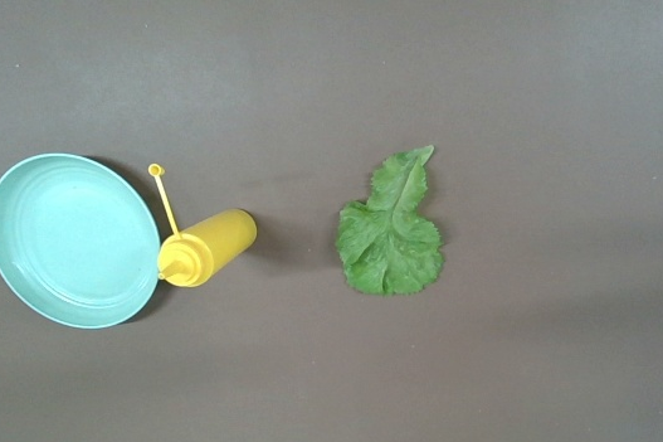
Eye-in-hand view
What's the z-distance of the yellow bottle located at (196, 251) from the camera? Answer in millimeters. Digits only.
405
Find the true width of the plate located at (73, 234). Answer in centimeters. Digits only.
20.1
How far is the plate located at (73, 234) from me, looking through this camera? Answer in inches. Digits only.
21.8
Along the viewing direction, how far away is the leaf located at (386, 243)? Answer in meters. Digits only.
0.530
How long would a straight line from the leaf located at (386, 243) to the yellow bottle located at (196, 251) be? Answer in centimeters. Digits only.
20.6
